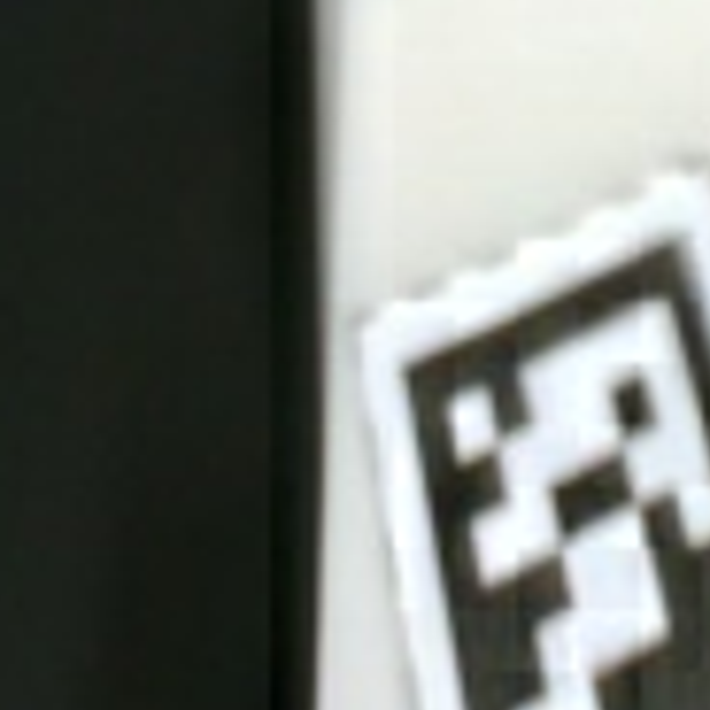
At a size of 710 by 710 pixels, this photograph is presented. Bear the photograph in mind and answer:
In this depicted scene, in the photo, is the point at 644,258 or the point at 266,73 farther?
the point at 266,73

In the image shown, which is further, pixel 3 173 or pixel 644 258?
pixel 3 173

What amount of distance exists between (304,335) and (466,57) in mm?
39

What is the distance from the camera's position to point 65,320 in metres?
0.120

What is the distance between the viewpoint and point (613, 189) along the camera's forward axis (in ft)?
0.262

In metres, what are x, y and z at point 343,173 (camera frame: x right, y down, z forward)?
(-0.001, -0.007, 0.082)

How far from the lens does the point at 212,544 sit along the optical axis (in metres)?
0.112

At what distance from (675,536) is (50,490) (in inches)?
2.47

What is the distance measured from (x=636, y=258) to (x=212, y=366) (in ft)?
0.167

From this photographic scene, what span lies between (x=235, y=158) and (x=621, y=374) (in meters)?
0.059

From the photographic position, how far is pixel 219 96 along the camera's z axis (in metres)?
0.128

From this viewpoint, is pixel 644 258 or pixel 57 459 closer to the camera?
pixel 644 258

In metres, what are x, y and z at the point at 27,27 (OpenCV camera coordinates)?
(-0.033, -0.019, 0.131)

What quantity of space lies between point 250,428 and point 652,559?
0.052 metres

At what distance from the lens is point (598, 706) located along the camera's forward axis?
2.72 inches

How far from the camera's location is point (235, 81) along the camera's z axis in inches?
5.07

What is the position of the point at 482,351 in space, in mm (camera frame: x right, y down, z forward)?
(8, 0, 77)

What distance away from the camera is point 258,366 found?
118mm

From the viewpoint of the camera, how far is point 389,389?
0.250 ft

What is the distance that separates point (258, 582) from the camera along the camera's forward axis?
4.37 inches

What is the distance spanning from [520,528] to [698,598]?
1.1 cm
